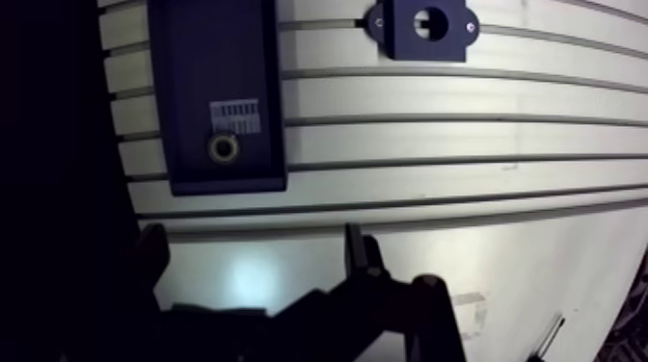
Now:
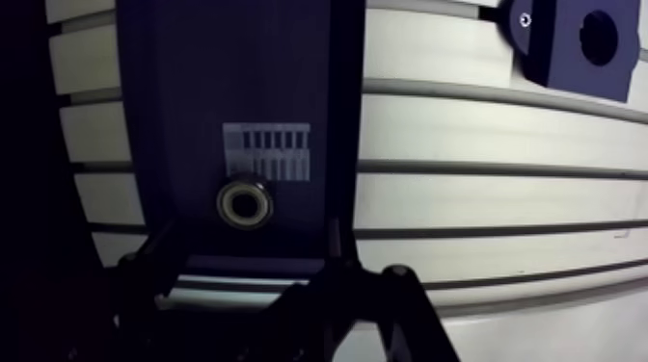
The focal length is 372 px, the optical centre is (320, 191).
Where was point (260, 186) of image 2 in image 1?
[232, 136]
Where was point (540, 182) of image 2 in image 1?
[418, 125]
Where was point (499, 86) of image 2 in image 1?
[371, 65]
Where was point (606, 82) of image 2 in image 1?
[443, 50]
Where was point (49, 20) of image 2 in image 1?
[104, 48]
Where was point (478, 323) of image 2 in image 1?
[397, 238]
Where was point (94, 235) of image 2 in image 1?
[130, 184]
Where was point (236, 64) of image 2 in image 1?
[216, 69]
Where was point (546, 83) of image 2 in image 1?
[394, 56]
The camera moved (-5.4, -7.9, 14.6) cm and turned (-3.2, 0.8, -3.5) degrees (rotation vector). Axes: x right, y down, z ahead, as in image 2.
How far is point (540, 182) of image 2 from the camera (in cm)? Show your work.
Match in image 1: (418, 125)
Lens distortion: too large to triangulate
Estimated depth: about 23.3 cm
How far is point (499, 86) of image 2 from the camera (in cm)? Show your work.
Match in image 1: (371, 65)
Lens distortion: too large to triangulate
Estimated depth: about 20.1 cm
